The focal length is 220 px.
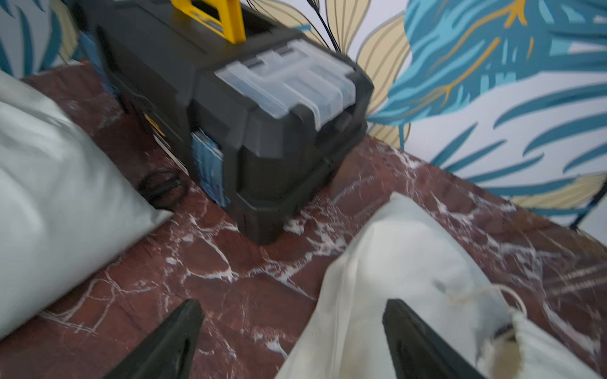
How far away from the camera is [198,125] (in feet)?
0.701

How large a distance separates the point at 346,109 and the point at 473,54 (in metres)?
0.266

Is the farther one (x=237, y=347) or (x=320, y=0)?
(x=320, y=0)

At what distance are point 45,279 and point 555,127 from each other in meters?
0.662

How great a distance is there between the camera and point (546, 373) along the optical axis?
17.9 centimetres

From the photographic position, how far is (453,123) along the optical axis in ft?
1.400

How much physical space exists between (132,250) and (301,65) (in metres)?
0.291

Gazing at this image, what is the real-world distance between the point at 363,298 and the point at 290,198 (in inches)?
5.14

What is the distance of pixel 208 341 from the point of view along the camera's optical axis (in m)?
0.241

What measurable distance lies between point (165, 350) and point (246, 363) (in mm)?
208

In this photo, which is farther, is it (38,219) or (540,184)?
(540,184)

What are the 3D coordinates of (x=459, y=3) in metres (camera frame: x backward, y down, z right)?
(-0.324, -0.247, 0.220)

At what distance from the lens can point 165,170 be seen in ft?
1.134

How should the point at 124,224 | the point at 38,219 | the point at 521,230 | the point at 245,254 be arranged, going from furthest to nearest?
the point at 521,230, the point at 245,254, the point at 124,224, the point at 38,219

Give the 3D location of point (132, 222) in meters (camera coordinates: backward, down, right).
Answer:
(-0.229, 0.032, -0.181)

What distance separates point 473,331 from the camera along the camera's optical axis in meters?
0.224

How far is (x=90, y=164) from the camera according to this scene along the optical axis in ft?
0.651

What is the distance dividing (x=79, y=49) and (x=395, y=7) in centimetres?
73.0

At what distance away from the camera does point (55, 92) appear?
40.0 cm

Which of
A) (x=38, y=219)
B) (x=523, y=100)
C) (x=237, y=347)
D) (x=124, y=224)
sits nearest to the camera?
(x=38, y=219)

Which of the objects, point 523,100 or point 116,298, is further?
point 523,100

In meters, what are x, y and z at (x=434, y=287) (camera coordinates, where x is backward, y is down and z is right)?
(-0.261, 0.101, 0.144)

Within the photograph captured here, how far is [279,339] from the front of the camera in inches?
10.06
